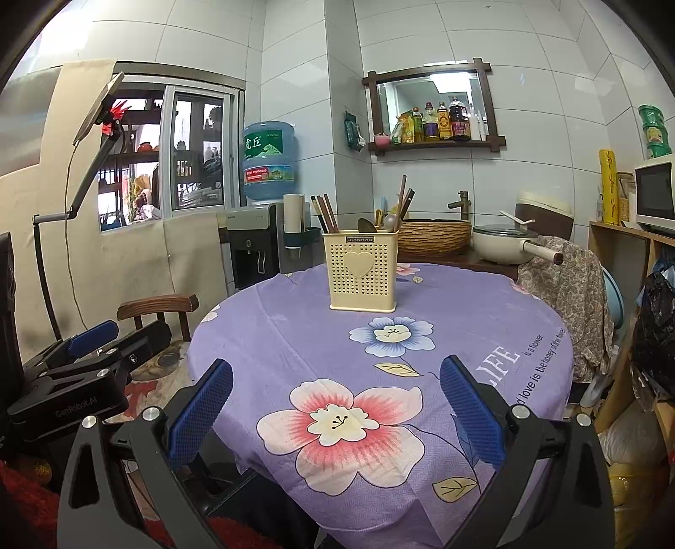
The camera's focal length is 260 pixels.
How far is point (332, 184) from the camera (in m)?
1.158
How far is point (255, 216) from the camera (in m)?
1.068
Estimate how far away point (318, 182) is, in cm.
119.1
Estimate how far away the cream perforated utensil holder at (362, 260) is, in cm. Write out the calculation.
Actual span ≈ 13.3 cm
Edges: (327, 270), (396, 272)
Apparent span = √((396 - 327)² + (272 - 270)²) = 69 px
Depth = focal length · actual span / apparent span = 260 · 13.3 / 69 = 50.1 cm
